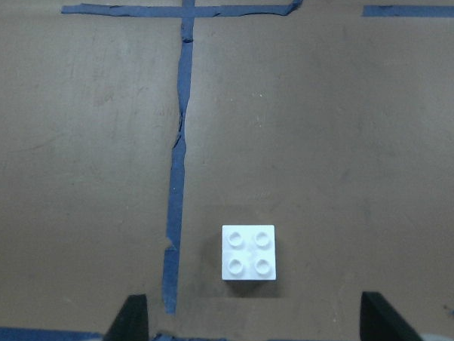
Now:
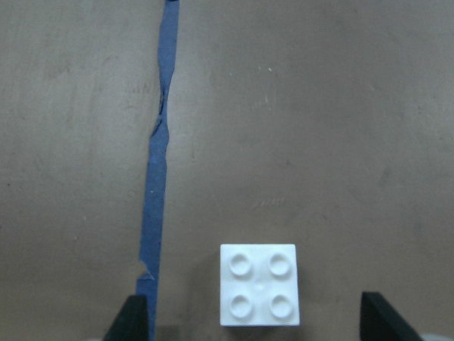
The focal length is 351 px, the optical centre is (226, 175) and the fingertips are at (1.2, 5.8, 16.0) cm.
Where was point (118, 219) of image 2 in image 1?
[151, 208]
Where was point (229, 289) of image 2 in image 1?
[228, 255]
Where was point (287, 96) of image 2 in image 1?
[274, 115]
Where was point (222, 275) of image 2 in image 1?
[223, 246]
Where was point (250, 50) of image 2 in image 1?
[246, 81]
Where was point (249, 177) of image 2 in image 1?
[244, 177]
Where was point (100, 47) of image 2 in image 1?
[134, 80]
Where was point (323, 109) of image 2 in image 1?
[300, 125]
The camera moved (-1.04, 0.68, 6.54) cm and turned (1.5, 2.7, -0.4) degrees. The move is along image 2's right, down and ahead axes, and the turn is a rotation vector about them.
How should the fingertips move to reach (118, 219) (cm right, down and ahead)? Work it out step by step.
Match in image 1: (151, 208)
Lens distortion: small
Corrected for the turn = (151, 208) rotated by (-1.5, -2.7, 0.4) degrees = (133, 217)
Shift in x = 133 - 118 = 15 px
Pixels from centre = 133 - 226 = -93 px
Depth = (focal length * move right - pixels from centre * move ahead) / shift = (351 * (-1.04) - (-93) * 6.54) / 15 = (-365.04 - (-608.22)) / 15 = 243.18 / 15 = 16.2 cm
Right of the camera = (x - centre x) * depth / focal length = (118 - 226) * 16.2 / 351 = -5.0 cm
Down from the camera = (y - centre y) * depth / focal length = (219 - 175) * 16.2 / 351 = 2.0 cm
From the fingertips = (right, down, depth) - fingertips = (-5.0, 2.0, 16.2) - (1.2, 5.8, 16.0) = (-6.2, -3.8, 0.2) cm
Between the fingers? no
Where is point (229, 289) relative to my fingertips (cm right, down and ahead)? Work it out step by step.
Match in image 1: (228, 255)
Lens distortion: small
Corrected for the turn = (228, 255) rotated by (-1.5, -2.7, 0.4) degrees = (211, 265)
Shift in y = 265 - 289 = -24 px
Pixels from centre = 265 - 175 = 90 px
Depth = (focal length * move down - pixels from centre * move ahead) / shift = (351 * 0.68 - 90 * 6.54) / (-24) = (238.68 - 588.6) / (-24) = -349.92 / (-24) = 14.6 cm
Right of the camera = (x - centre x) * depth / focal length = (229 - 226) * 14.6 / 351 = 0.1 cm
Down from the camera = (y - centre y) * depth / focal length = (289 - 175) * 14.6 / 351 = 4.7 cm
From the fingertips = (right, down, depth) - fingertips = (0.1, 4.7, 14.6) - (1.2, 5.8, 16.0) = (-1.1, -1.1, -1.4) cm
Between the fingers? maybe
